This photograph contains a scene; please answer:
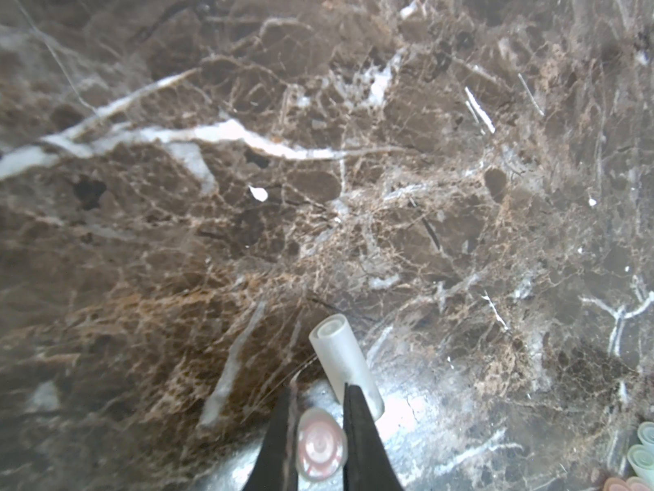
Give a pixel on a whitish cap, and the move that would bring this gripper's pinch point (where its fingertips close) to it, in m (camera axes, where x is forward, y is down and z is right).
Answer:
[345,365], offset (0.002, -0.011, 0.009)

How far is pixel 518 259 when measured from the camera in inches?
5.93

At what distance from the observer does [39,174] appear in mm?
75

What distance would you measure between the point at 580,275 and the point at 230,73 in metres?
0.216

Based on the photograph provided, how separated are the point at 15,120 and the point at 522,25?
0.732 feet

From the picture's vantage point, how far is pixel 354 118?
4.46 inches

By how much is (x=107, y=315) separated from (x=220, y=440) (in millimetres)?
53

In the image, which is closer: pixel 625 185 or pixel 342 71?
pixel 342 71

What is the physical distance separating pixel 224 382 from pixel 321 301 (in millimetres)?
43

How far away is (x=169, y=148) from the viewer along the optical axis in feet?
0.286

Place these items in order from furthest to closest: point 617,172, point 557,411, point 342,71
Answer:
1. point 617,172
2. point 557,411
3. point 342,71

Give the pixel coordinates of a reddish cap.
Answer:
(320, 444)

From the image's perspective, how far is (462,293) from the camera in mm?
135

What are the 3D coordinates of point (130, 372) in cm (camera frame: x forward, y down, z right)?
(8.3, 3.7, -6.1)

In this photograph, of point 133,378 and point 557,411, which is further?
point 557,411

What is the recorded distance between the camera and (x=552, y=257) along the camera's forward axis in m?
0.162

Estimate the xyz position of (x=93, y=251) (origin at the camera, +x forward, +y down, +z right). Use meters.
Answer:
(0.080, 0.002, -0.069)

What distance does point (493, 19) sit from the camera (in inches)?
5.68

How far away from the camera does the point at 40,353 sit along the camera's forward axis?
0.075 metres
